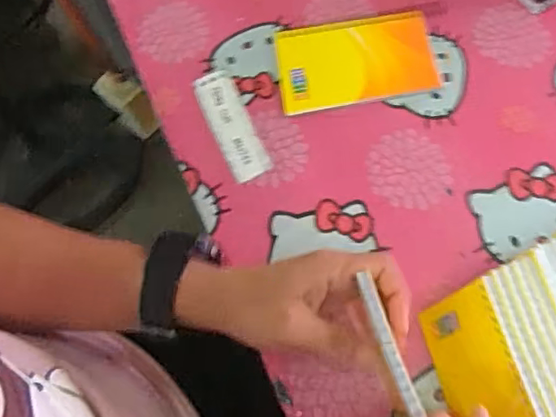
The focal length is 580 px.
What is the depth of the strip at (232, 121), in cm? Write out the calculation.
Edge pixels: (206, 74), (257, 179)
Physical size ≈ 9.6 cm
Size in pixels = √((257 − 206)² + (179 − 74)²) = 117 px
Depth = focal length × physical size / size in pixels = 580 × 9.6 / 117 = 47.6 cm
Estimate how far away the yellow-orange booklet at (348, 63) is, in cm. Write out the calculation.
Edge pixels: (277, 75), (433, 50)
Physical size ≈ 13.4 cm
Size in pixels = √((433 − 277)² + (75 − 50)²) = 158 px
Depth = focal length × physical size / size in pixels = 580 × 13.4 / 158 = 49.2 cm
